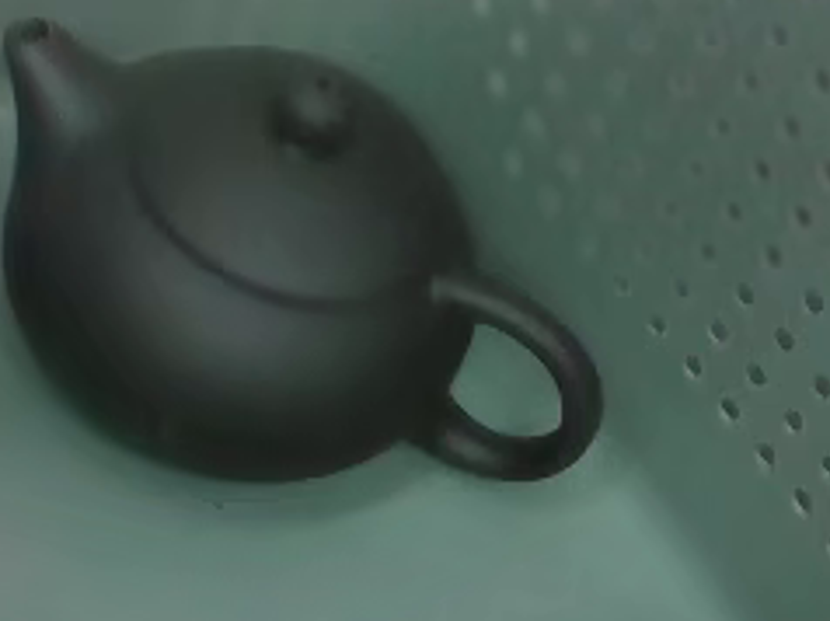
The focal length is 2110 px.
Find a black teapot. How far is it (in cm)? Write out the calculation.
Location: (238, 259)
Edges: (300, 477), (308, 58)
Span in pixels = √((308 - 300)² + (477 - 58)²) = 419 px
True span ≈ 6.7 cm
Distance from the camera = focal length × true span / span in pixels = 2110 × 6.7 / 419 = 33.7 cm
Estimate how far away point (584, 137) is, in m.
0.357
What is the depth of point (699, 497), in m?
0.366
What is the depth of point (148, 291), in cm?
32.2
